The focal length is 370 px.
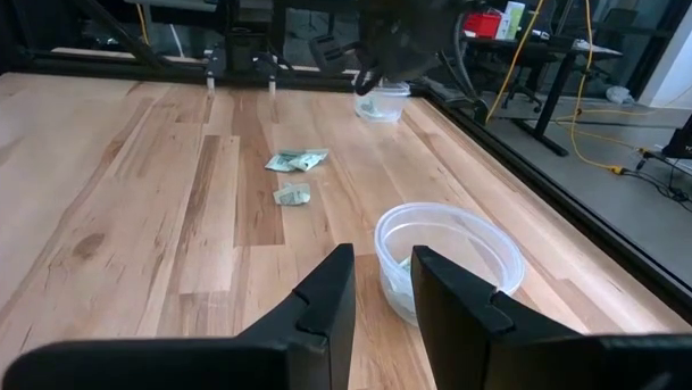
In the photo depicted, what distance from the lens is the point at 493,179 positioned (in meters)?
0.506

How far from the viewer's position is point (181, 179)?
0.410m

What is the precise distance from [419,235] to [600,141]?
388.2 cm

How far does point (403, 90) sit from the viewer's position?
63.1cm

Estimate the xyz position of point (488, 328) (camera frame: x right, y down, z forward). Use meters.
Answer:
(0.024, 0.022, 0.060)

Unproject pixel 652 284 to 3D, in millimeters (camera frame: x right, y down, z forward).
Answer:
(296, 87, 343)

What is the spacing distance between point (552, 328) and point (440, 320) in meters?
0.025

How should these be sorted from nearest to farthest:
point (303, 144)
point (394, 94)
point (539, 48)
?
point (303, 144) < point (394, 94) < point (539, 48)

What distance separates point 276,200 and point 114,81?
463 mm

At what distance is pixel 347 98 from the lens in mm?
729

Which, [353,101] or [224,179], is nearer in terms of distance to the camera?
[224,179]

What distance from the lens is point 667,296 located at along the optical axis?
33.1 cm

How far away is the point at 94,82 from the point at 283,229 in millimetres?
515

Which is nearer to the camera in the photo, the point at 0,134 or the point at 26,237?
the point at 26,237

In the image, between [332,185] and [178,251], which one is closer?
[178,251]

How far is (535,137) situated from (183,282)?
11.616 ft

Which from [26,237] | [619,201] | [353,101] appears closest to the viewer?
[26,237]

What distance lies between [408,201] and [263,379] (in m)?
0.403

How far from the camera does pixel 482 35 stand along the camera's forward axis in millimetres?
2632

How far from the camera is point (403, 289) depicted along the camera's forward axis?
0.818 feet

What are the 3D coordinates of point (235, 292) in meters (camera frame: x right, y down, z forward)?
(-0.086, 0.076, 0.287)

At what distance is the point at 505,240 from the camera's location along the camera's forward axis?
0.294m

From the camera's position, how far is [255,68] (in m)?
0.705
